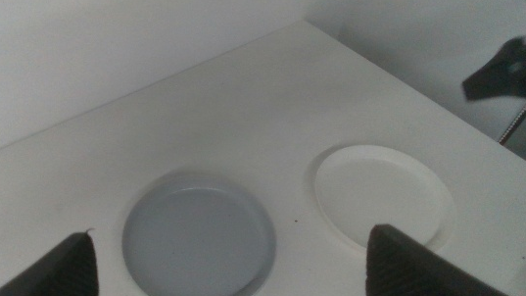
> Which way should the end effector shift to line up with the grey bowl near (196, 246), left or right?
Left
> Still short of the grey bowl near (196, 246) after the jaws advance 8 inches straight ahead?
Yep
